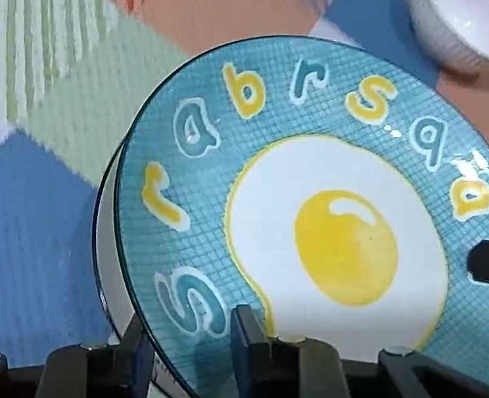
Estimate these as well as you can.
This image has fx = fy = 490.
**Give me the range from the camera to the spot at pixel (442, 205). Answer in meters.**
0.226 m.

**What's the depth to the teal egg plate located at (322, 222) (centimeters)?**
20.1 cm.

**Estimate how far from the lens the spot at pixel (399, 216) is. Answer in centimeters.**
21.7 cm.

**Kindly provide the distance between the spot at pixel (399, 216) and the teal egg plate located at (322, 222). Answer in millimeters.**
42 mm.

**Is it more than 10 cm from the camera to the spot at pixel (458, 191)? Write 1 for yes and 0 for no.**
1

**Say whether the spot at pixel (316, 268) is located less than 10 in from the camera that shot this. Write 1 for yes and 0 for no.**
1

